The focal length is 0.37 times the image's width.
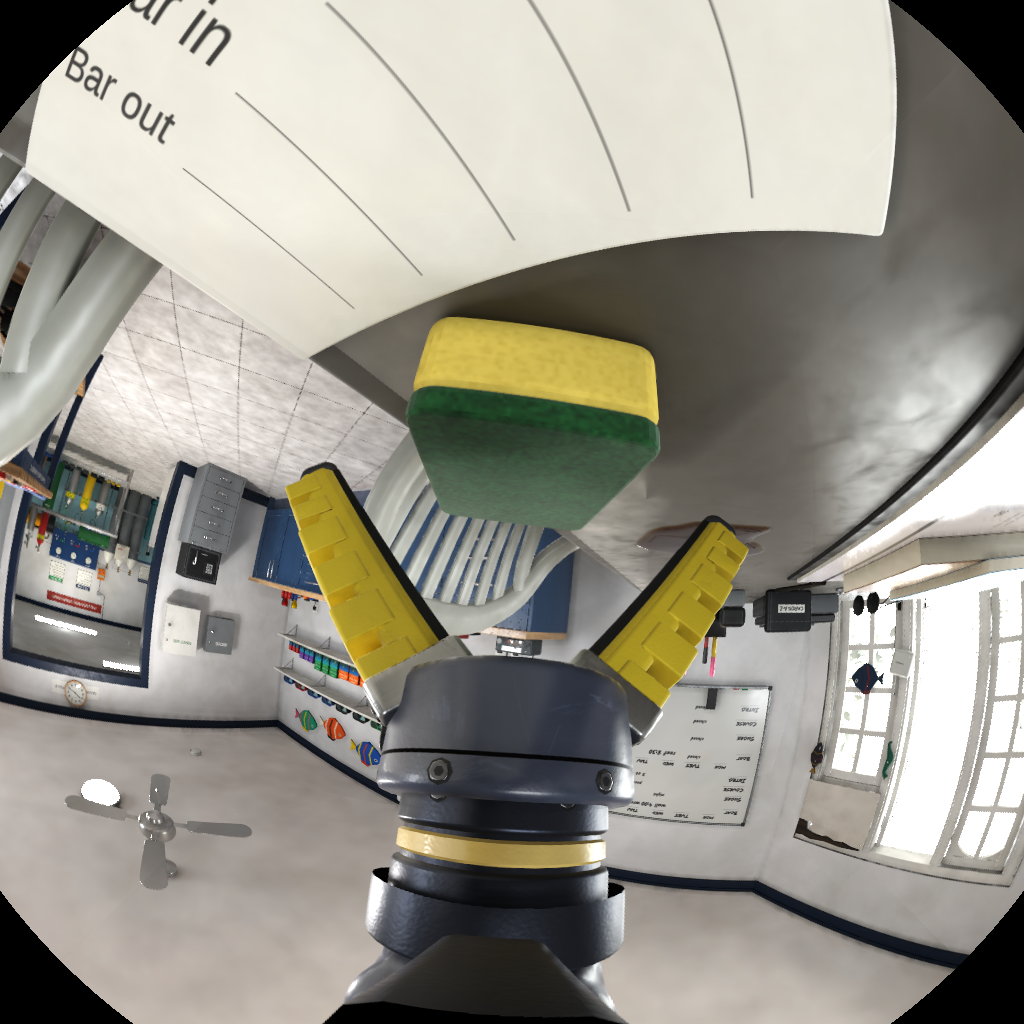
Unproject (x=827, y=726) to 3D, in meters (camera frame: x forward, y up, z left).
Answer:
(1.339, -1.156, -1.701)

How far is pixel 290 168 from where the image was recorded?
44 millimetres

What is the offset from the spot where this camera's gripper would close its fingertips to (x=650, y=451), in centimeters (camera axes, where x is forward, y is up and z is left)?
(-3.3, 1.5, -3.0)

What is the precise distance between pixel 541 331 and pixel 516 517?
87 mm

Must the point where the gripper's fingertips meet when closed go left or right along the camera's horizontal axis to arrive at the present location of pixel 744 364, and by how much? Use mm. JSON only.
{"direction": "right", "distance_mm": 65}

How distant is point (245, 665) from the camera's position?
10.282ft

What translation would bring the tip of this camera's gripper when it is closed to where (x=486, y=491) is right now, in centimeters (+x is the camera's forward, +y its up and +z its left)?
(1.3, 0.7, 1.3)

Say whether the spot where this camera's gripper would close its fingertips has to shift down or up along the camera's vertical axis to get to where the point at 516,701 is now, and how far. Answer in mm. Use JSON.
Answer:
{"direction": "down", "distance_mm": 29}

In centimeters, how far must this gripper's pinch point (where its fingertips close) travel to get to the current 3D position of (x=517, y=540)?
60.6

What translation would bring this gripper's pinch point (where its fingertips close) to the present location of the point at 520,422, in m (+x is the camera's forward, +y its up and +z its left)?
(-0.037, 0.020, 0.002)

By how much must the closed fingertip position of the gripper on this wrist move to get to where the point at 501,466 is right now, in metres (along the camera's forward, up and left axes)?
(-0.011, 0.013, 0.007)

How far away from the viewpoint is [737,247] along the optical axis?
5.8 centimetres

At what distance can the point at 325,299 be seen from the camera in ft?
0.27

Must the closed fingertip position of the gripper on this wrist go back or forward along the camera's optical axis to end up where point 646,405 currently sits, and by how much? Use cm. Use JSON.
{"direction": "back", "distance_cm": 3.4}

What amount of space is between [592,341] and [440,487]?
0.242 feet

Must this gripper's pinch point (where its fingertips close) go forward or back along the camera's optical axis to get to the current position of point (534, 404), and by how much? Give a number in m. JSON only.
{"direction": "back", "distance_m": 0.036}

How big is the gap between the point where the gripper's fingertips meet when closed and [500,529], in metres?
0.55

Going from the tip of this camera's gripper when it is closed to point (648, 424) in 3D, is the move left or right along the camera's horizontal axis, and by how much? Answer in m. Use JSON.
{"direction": "right", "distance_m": 0.029}

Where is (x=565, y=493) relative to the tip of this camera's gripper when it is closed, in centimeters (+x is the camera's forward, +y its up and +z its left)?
(0.5, 0.6, -1.4)

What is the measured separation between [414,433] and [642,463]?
60mm
